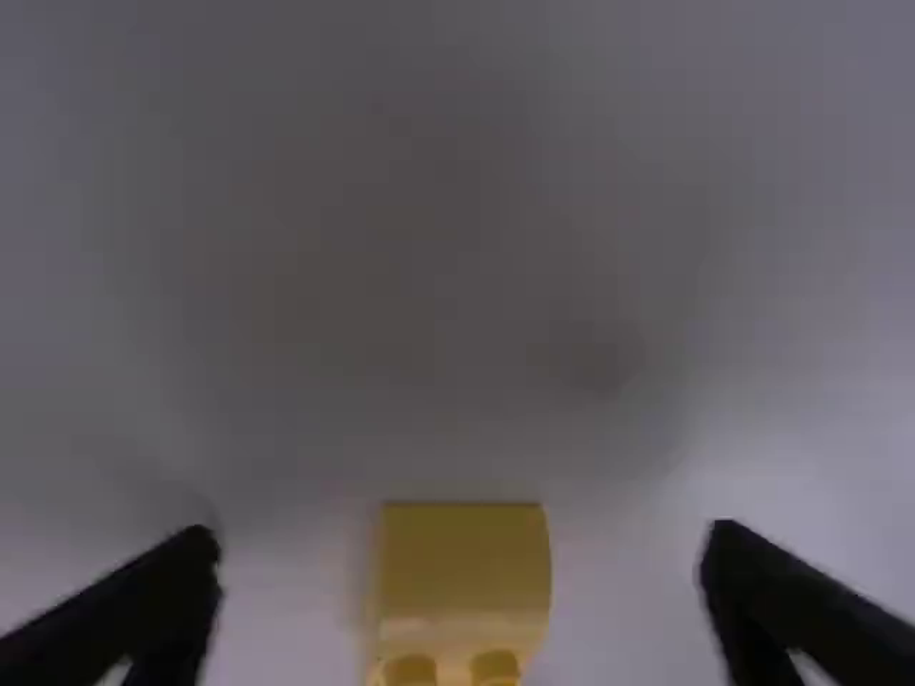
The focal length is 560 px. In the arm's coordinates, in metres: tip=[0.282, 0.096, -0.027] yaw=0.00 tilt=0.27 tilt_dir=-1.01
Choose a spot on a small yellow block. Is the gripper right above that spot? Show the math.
Small yellow block: at (461, 579)
Spot straight below the gripper: (455, 509)
Error right in the picture: about -0.001 m
Error up in the picture: about -0.009 m
Picture right, in the arm's axes = (cos(yaw), sin(yaw)) = (cos(0.00), sin(0.00)) = (1.000, 0.000)
Picture up, in the arm's axes = (-sin(yaw), cos(yaw)) = (0.000, 1.000)
Move = error right * picture right + error up * picture up = -0.001 * (1.000, 0.000) + (-0.009) * (0.000, 1.000) = (-0.001, -0.009) m
New position = tip + move = (0.282, 0.096) + (-0.001, -0.009) = (0.281, 0.087) m
Distance to move = sqrt((-0.001)^2 + (-0.009)^2) = 0.009 m
Lined up (within 0.02 m)? 0.009 < 0.02, so yes
